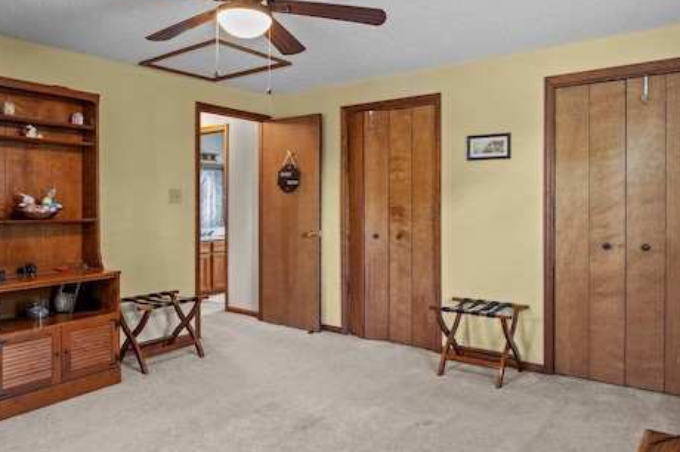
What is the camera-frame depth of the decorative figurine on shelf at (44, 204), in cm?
342.4
